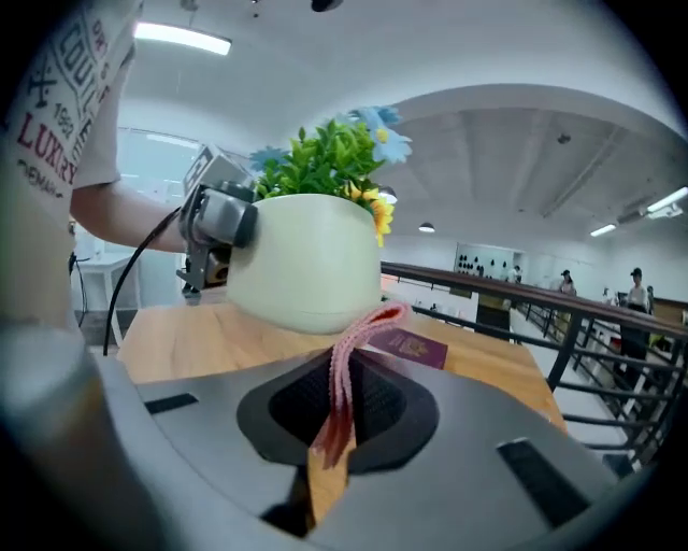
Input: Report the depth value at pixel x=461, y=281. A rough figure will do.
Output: 0.68 metres
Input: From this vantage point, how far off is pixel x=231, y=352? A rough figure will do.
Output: 0.30 metres
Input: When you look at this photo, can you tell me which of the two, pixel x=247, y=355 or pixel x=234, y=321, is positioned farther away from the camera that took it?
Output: pixel x=234, y=321
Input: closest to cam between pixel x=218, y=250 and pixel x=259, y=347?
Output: pixel x=218, y=250
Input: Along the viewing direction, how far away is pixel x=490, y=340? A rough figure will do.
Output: 0.49 metres
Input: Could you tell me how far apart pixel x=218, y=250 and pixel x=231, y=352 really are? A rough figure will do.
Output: 0.29 metres
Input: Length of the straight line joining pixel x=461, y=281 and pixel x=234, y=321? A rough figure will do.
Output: 0.94 metres
